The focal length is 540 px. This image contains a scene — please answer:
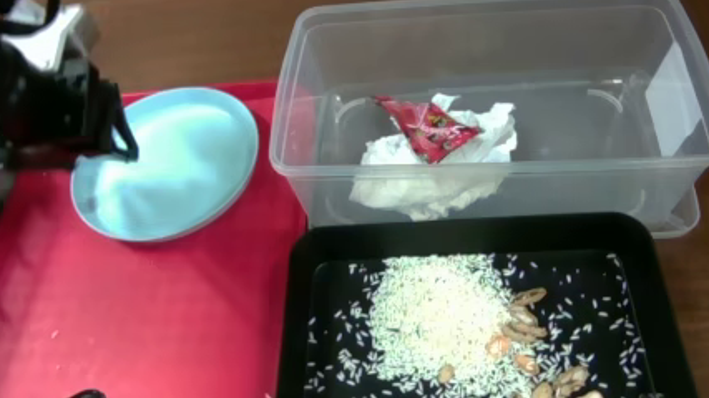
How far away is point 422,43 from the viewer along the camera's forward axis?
0.495 m

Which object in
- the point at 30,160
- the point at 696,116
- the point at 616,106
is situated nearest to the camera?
the point at 696,116

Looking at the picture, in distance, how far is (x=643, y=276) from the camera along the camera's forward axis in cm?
38.5

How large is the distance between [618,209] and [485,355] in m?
0.152

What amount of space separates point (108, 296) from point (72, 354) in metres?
0.054

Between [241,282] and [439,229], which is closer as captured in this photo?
[439,229]

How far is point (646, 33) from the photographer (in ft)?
1.491

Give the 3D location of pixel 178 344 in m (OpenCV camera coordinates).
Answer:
(-0.141, 0.117, 0.432)

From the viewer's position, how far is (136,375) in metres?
0.422

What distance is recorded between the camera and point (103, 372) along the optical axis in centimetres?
42.8

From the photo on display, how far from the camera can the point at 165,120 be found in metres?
0.571

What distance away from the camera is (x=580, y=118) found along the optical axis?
49.4 cm

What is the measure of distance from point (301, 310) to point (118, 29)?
1.556 ft

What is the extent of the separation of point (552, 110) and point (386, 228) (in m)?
0.208

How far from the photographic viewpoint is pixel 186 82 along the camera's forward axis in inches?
24.04

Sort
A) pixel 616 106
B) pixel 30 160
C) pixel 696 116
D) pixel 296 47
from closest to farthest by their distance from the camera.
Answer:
pixel 696 116
pixel 30 160
pixel 296 47
pixel 616 106

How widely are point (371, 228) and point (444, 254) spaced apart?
0.212 ft

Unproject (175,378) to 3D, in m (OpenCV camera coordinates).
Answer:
(-0.139, 0.140, 0.416)

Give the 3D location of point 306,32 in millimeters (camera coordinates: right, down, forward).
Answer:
(-41, -144, 472)

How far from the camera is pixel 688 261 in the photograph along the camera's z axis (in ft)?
1.328

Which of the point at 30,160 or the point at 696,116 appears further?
the point at 30,160

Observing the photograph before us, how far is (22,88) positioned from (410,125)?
29.0 centimetres

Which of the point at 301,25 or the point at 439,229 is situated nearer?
the point at 439,229
